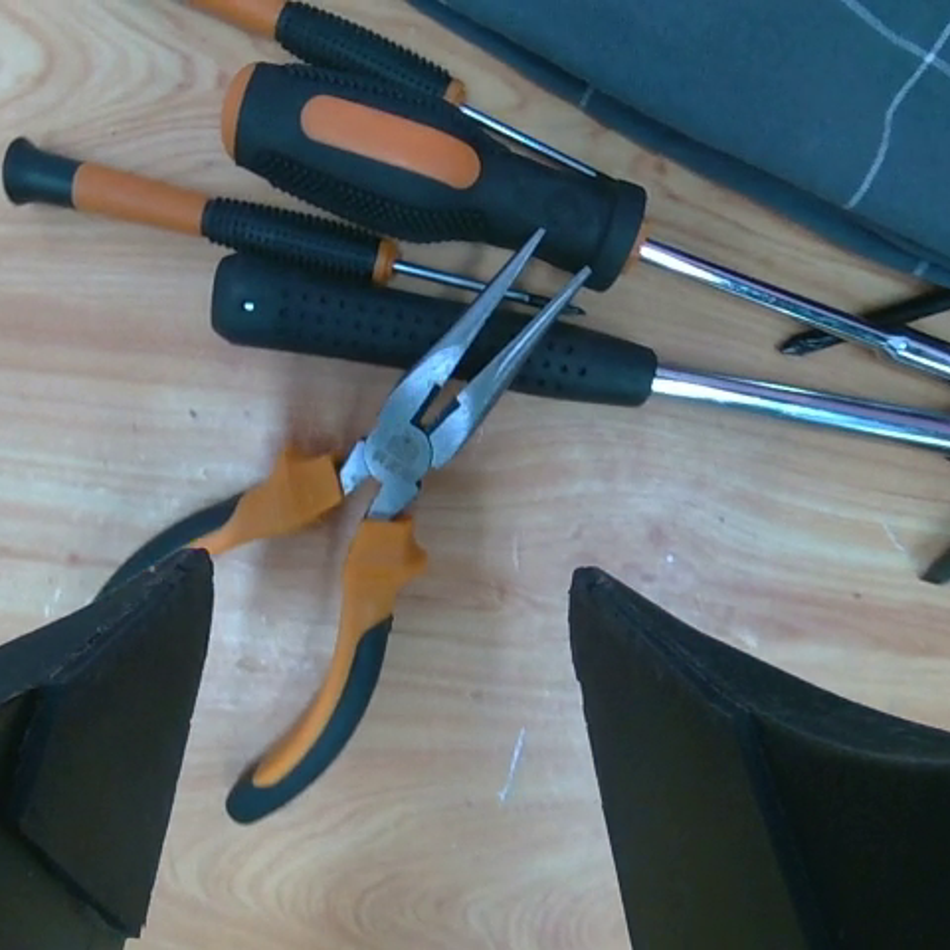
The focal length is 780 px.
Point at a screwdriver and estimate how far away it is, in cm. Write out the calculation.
Location: (38, 177)
Edges: (2, 165), (458, 288)
Size in the image = sqrt((458 - 2)**2 + (288 - 165)**2) = 472 px
Actual size ~ 11.3 cm
Distance from the camera = focal length * actual size / size in the image = 780 * 11.3 / 472 = 18.7 cm
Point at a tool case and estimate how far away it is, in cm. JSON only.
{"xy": [857, 117], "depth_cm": 16.0}
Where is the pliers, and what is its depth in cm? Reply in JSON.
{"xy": [404, 446], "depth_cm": 17.8}
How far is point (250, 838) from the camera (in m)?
0.21
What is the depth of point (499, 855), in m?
0.21
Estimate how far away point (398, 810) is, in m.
0.21
